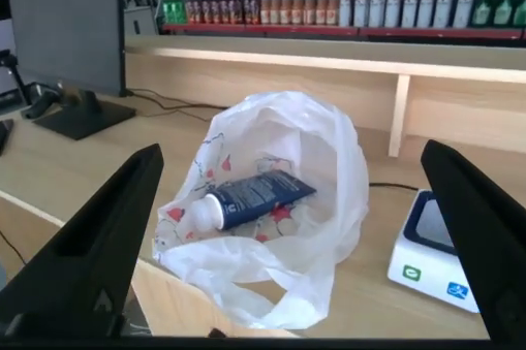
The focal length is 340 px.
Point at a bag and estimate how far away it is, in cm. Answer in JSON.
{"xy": [283, 131], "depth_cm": 51.2}
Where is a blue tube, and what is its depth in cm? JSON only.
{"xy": [248, 197], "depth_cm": 47.2}
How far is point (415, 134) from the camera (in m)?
0.690
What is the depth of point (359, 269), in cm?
39.5
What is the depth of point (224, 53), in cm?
72.0
